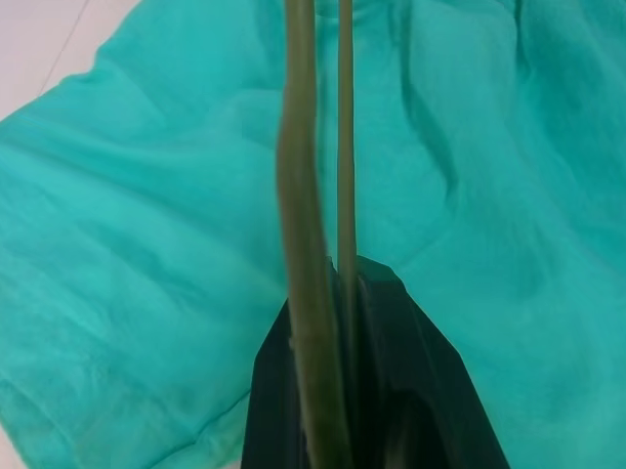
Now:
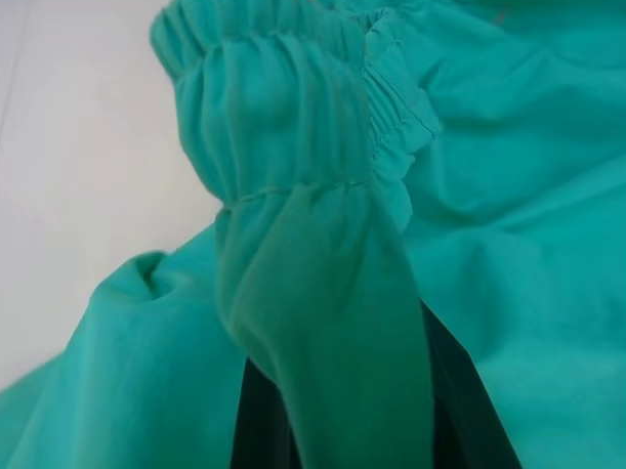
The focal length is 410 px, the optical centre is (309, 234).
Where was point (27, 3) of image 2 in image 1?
out of view
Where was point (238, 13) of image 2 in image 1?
out of view
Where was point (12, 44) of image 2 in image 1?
out of view
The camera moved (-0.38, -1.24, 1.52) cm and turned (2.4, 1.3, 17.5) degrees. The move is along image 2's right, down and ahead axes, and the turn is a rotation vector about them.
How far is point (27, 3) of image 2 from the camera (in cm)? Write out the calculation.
Same point in image 1: out of view, so can't triangulate
Estimated depth ≈ 38.6 cm
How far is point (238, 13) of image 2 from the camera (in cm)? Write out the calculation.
Same point in image 1: out of view, so can't triangulate
Estimated depth ≈ 7.1 cm
